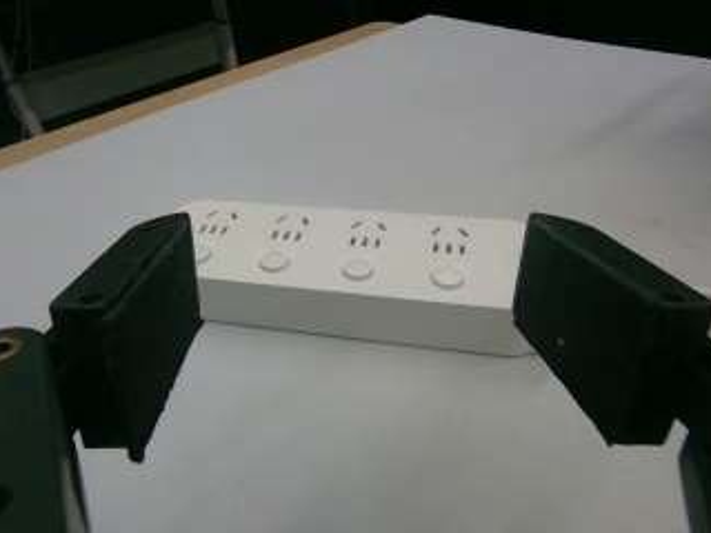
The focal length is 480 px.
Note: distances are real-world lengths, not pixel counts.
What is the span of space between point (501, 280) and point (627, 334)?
0.147 m

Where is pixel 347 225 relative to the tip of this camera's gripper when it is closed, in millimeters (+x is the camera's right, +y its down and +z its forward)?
(-2, -18, 154)

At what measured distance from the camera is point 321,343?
0.240m

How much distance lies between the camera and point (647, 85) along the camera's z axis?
1.550ft

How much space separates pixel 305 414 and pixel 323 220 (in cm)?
10.7

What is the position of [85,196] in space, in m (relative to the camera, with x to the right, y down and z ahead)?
(-0.207, -0.054, 0.355)

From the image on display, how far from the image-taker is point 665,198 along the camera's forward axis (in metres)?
0.323

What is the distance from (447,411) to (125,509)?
0.440 feet

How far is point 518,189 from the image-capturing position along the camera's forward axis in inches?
13.30

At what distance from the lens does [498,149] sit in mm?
384

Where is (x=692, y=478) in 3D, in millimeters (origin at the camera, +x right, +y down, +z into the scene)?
(49, 31, 73)

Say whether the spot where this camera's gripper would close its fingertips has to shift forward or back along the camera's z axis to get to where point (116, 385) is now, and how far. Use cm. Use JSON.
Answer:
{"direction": "back", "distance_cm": 3.4}

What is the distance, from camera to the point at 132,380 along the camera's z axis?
77 mm

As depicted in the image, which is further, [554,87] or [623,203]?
[554,87]

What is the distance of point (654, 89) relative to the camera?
462mm

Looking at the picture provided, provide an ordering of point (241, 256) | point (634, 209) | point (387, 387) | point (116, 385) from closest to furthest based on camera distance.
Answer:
point (116, 385), point (387, 387), point (241, 256), point (634, 209)

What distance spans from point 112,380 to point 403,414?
0.153m

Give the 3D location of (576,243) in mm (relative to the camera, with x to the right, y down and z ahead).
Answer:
(42, -4, 95)

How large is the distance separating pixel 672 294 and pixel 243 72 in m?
0.619

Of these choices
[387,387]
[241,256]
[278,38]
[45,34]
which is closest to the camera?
[387,387]

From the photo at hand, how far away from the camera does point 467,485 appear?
184 mm

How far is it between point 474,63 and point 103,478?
0.535 metres

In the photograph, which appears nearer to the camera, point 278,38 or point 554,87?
point 554,87

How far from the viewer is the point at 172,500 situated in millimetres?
180

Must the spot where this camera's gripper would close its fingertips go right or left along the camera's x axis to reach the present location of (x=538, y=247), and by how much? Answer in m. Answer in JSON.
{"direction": "right", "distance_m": 0.041}

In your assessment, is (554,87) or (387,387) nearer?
(387,387)

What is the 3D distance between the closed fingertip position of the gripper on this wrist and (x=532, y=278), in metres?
0.041
